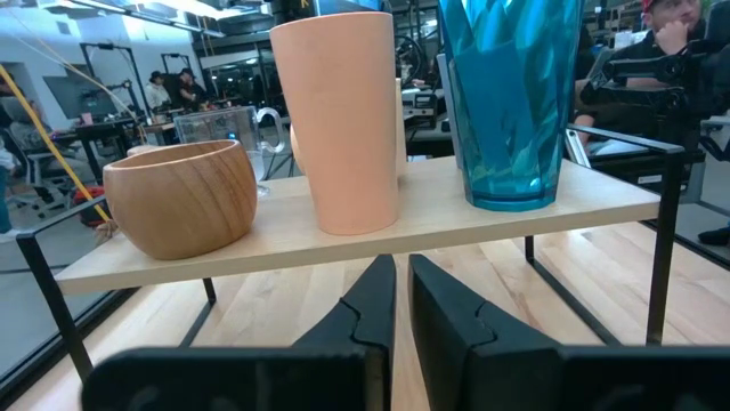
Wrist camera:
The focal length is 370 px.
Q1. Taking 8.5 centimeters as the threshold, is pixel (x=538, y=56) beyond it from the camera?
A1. yes

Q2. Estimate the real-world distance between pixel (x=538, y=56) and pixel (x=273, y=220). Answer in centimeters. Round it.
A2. 21 centimeters

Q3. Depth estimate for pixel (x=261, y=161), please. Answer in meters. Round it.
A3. 0.37 meters

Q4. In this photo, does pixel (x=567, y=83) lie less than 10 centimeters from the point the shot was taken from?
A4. no

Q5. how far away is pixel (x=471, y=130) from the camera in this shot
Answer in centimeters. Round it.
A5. 24 centimeters

